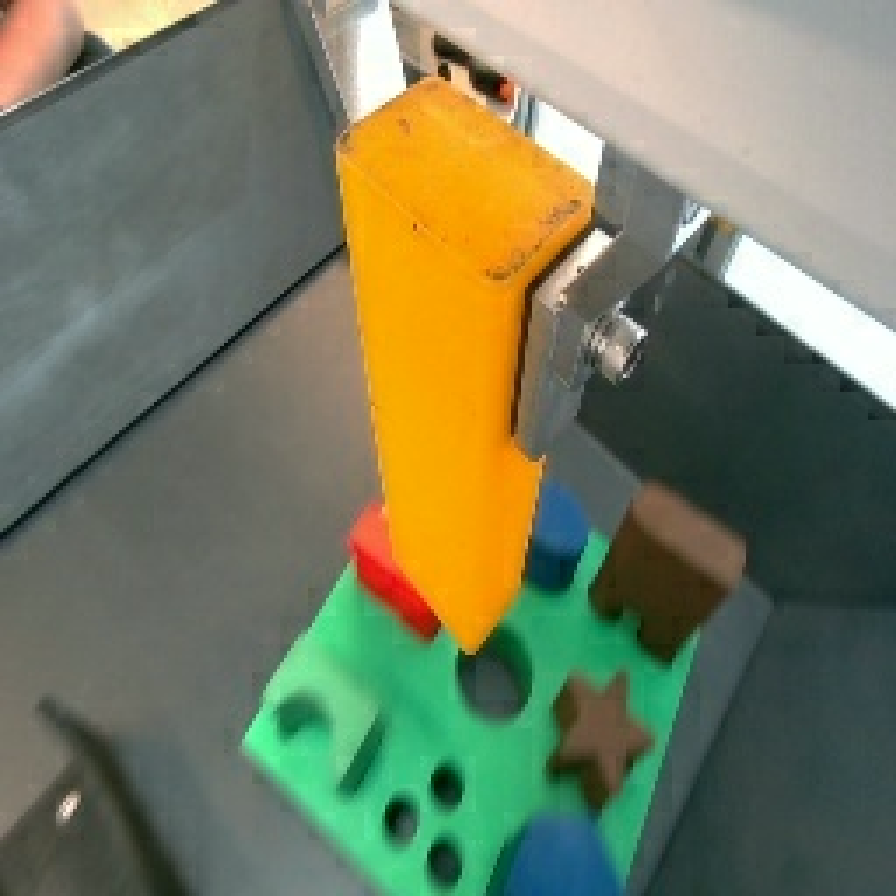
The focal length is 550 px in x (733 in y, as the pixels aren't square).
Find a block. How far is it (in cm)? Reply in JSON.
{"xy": [670, 565], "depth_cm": 30.7}
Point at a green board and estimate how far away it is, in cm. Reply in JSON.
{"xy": [362, 754], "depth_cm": 31.0}
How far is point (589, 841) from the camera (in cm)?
23.6
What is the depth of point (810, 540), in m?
0.407
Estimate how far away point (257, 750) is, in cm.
34.3
